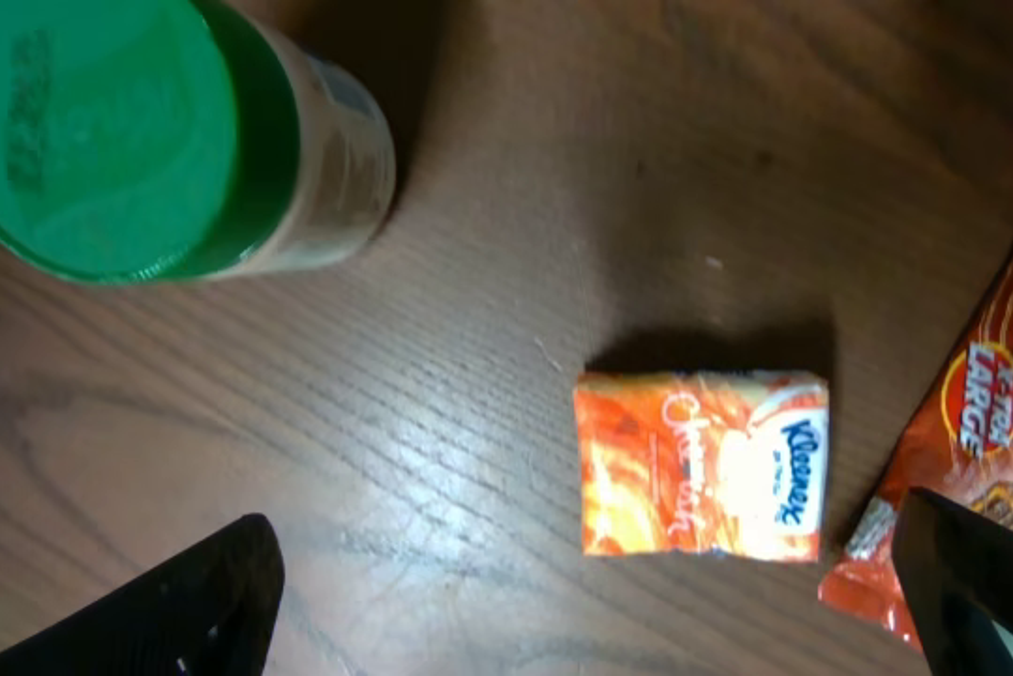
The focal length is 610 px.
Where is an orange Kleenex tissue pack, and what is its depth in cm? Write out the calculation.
Location: (704, 442)
Endpoints: (582, 466), (828, 466)
Size in the image = 828 − 582 = 246 px
Real size ≈ 6.8 cm
Distance from the camera = focal length × real size / size in the image = 610 × 6.8 / 246 = 16.9 cm
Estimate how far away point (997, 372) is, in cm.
17.1
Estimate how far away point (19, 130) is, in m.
0.12
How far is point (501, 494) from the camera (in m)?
0.21
